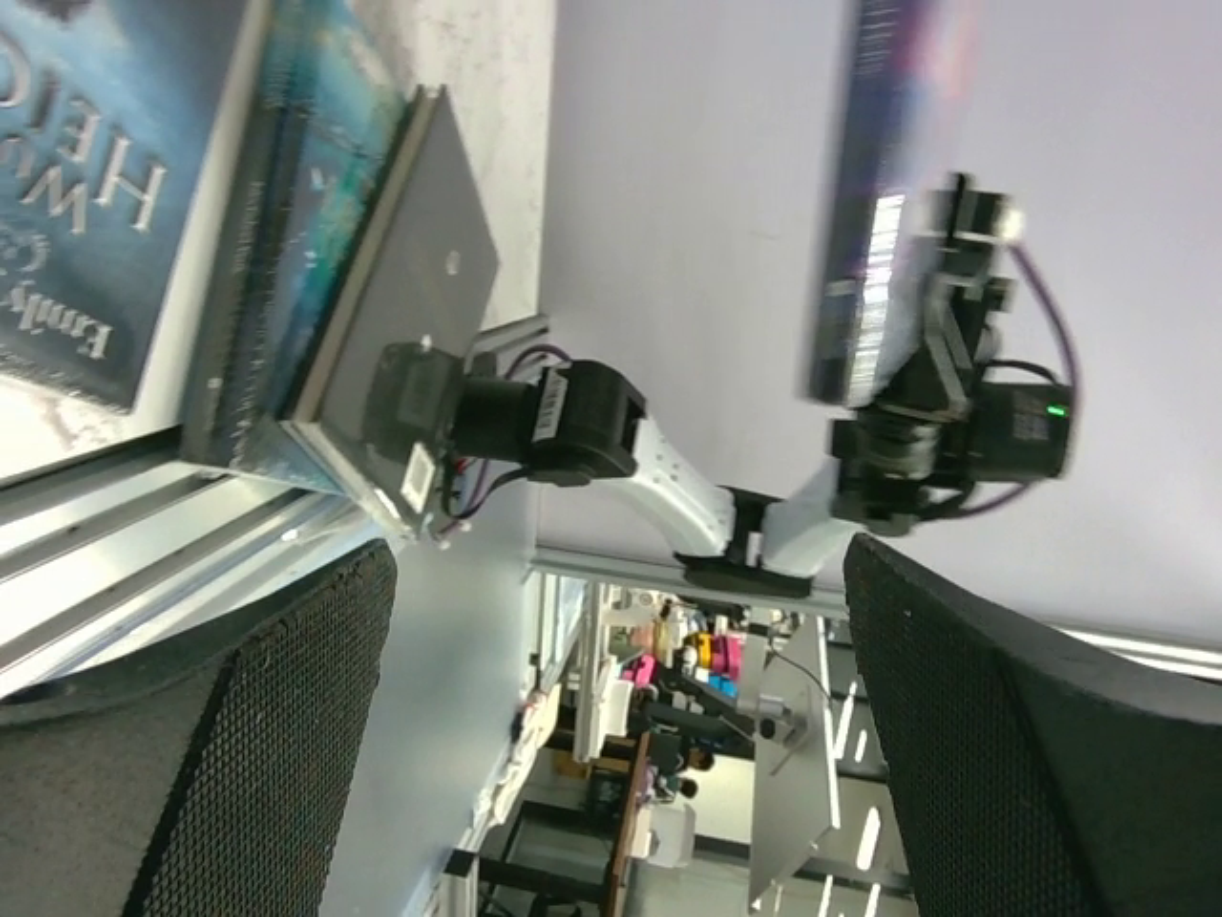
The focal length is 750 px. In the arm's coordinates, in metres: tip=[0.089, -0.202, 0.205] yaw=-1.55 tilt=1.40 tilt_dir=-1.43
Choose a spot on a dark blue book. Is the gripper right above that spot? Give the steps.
Dark blue book: pixel (121, 90)
Going straight down, the gripper lands: left of the image
Gap right in the image ≈ 0.121 m
Gap up in the image ≈ 0.041 m
Image right, in the arm's axes = (cos(yaw), sin(yaw)) = (cos(-1.55), sin(-1.55)) = (0.021, -1.000)
Image up, in the arm's axes = (-sin(yaw), cos(yaw)) = (1.000, 0.021)
Move = gap right × image right + gap up × image up = 0.121 × (0.021, -1.000) + 0.041 × (1.000, 0.021) = (0.044, -0.120) m
Target = tip + move = (0.089, -0.202) + (0.044, -0.120) = (0.133, -0.322) m
Length of the move = √(0.044² + (-0.120)²) = 0.128 m
Lined up (within 0.02 m)? 0.128 ≥ 0.02, so no
